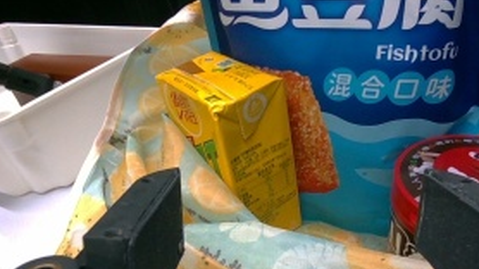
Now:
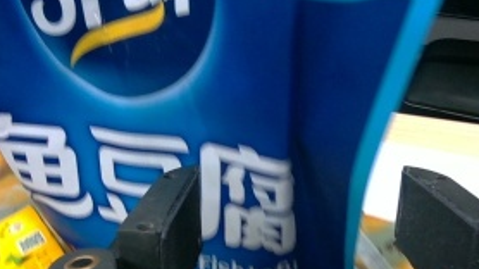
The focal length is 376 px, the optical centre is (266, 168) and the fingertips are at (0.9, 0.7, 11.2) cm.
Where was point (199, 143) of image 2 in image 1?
out of view
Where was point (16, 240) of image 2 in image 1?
[213, 63]
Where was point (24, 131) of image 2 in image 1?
out of view
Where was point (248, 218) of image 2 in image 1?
out of view
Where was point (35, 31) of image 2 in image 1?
out of view
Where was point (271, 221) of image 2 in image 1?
out of view
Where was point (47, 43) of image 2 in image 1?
out of view
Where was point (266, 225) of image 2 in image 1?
out of view
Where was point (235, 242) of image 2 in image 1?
[411, 24]
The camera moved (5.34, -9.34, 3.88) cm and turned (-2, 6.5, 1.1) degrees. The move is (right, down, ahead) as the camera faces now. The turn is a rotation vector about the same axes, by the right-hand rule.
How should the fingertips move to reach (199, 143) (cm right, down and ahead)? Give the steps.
Match in image 1: out of view, so can't triangulate
Estimated depth: about 11.8 cm
Right of the camera = (x - centre x) * depth / focal length = (199 - 266) * 11.8 / 376 = -2.1 cm
Down from the camera = (y - centre y) * depth / focal length = (143 - 168) * 11.8 / 376 = -0.8 cm
Offset = (right, down, depth) - fingertips = (-2.1, -0.8, 11.8) - (0.9, 0.7, 11.2) = (-3.0, -1.5, 0.6) cm
Between the fingers? maybe
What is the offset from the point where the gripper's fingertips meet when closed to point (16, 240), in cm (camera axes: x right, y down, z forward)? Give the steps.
Match in image 1: (213, 63)
Lens distortion: small
With the camera's turn undone = (213, 63) rotated by (2, -6.5, -1.1) degrees = (166, 48)
Disparity in y = 48 - 240 = -192 px
Pixels from centre = 48 - 168 = -120 px
Depth = (focal length * move down - pixels from centre * move ahead) / disparity = (376 * (-9.34) - (-120) * 3.88) / (-192) = (-3511.84 - (-465.6)) / (-192) = -3046.24 / (-192) = 15.9 cm
Right of the camera = (x - centre x) * depth / focal length = (16 - 266) * 15.9 / 376 = -10.6 cm
Down from the camera = (y - centre y) * depth / focal length = (240 - 168) * 15.9 / 376 = 3.0 cm
Offset = (right, down, depth) - fingertips = (-10.6, 3.0, 15.9) - (0.9, 0.7, 11.2) = (-11.5, 2.3, 4.7) cm
Between the fingers? no
